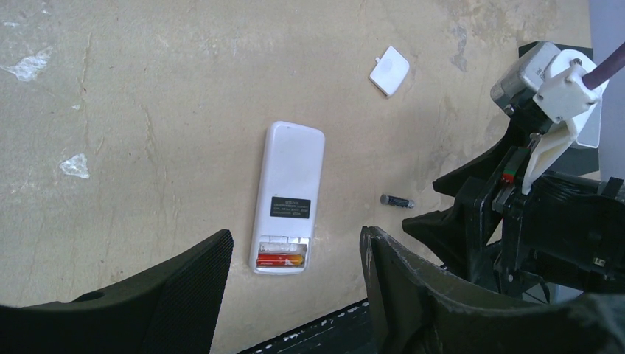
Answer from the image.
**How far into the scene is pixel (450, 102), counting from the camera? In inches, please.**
around 15.5 in

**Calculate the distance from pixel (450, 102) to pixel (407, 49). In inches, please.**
around 3.5 in

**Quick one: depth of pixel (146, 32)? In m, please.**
around 0.240 m

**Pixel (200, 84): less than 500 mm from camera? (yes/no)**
yes

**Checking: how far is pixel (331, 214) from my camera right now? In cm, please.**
around 31.7 cm

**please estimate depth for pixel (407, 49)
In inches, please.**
around 14.2 in

